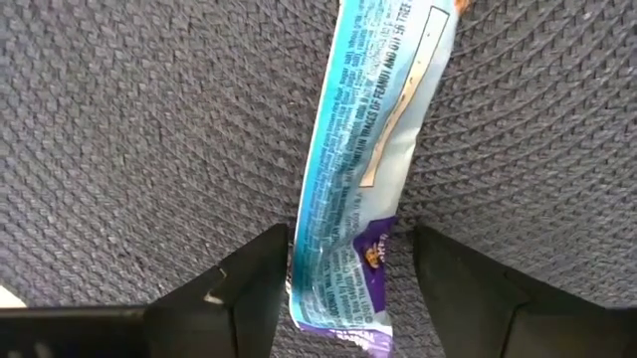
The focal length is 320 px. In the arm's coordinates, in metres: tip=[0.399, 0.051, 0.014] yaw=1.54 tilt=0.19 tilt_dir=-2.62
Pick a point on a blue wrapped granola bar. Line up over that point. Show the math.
Blue wrapped granola bar: at (363, 169)
Where the gripper would land: (351, 238)
Offset right in the picture ~ 0.003 m
Offset up in the picture ~ 0.026 m
Picture right, in the arm's axes = (cos(yaw), sin(yaw)) = (cos(1.54), sin(1.54)) = (0.031, 1.000)
Picture up, in the arm's axes = (-sin(yaw), cos(yaw)) = (-1.000, 0.031)
Move = offset right * picture right + offset up * picture up = 0.003 * (0.031, 1.000) + 0.026 * (-1.000, 0.031) = (-0.026, 0.004) m
New position = tip + move = (0.399, 0.051) + (-0.026, 0.004) = (0.373, 0.055) m
Distance to move = sqrt((-0.026)**2 + 0.004**2) = 0.026 m
Already lined up (within 0.02 m)? 0.026 >= 0.02, so no
